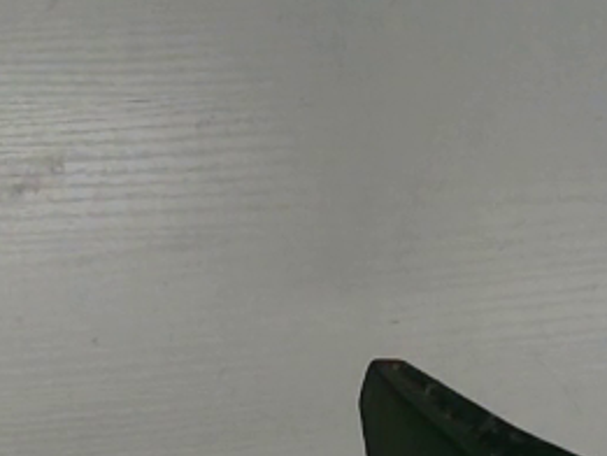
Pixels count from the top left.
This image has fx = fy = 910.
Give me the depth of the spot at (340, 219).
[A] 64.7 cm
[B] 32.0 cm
[B]
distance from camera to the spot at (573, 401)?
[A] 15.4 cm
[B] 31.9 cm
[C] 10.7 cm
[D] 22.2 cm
[B]
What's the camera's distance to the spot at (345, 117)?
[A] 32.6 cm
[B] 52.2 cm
[A]
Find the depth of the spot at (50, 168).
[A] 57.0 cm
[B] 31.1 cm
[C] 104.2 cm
[B]
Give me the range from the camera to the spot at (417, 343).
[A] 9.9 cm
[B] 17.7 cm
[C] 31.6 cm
[C]
